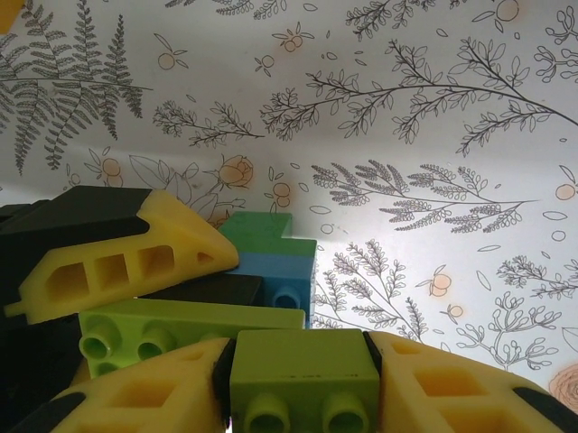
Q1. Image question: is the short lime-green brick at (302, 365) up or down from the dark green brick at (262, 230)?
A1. down

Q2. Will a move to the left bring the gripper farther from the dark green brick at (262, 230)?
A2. no

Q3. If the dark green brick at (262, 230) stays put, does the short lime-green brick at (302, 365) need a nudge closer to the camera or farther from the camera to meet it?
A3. farther

